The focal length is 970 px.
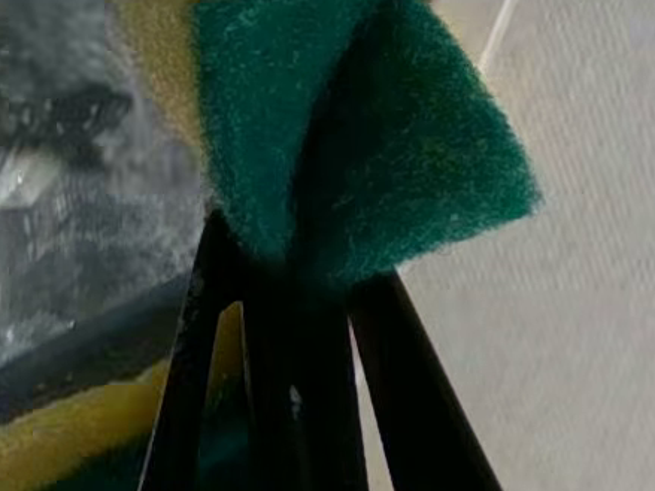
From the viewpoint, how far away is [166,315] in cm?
41.1

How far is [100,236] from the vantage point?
38.8 centimetres

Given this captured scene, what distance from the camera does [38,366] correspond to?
370 mm

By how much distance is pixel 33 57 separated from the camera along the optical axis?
1.177 ft

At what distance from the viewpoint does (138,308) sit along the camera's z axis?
0.403m

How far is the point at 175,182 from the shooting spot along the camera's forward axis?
41.0 cm

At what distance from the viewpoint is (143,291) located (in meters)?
0.405

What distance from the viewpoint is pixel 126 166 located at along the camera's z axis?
0.392 metres
